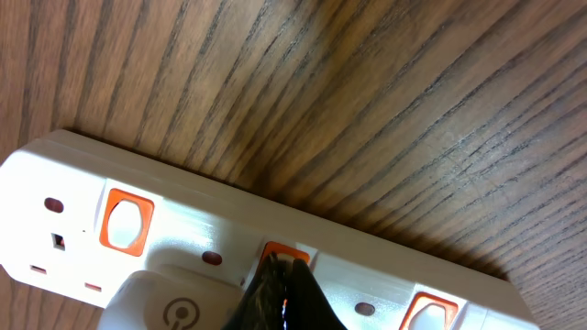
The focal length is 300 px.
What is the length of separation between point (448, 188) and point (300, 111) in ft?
0.187

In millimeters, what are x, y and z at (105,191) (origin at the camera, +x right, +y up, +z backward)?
(-60, -9, -95)

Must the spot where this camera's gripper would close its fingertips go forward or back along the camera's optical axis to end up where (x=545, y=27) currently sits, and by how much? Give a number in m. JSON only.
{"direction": "back", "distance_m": 0.020}

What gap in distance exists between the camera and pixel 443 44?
80mm

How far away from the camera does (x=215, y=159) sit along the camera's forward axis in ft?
0.356

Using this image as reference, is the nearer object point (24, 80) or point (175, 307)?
point (175, 307)

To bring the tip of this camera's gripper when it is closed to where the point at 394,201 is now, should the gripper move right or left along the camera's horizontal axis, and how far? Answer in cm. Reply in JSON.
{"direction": "right", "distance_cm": 3.7}

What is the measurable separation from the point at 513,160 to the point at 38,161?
0.494ft

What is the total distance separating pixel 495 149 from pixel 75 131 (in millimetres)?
146

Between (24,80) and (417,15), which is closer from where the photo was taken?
(417,15)

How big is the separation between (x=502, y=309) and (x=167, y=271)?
0.114m

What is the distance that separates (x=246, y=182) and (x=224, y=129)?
0.022m

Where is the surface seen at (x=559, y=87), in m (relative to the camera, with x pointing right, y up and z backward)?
(0.074, 0.021, -0.081)

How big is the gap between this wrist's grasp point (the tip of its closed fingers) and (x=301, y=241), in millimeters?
10

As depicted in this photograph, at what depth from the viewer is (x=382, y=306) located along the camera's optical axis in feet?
0.328

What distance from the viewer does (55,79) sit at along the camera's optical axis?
101 mm

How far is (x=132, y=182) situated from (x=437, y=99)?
98mm

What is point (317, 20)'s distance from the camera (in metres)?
0.081

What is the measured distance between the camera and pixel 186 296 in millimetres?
85

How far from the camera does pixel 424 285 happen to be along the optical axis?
0.327ft

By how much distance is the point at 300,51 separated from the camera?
8.6 centimetres

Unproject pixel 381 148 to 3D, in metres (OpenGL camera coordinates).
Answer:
(0.029, 0.005, -0.097)

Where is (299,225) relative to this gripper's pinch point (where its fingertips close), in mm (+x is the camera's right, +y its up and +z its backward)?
(3, 13, -10)

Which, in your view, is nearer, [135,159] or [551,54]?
[551,54]

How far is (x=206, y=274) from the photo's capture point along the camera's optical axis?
101 mm
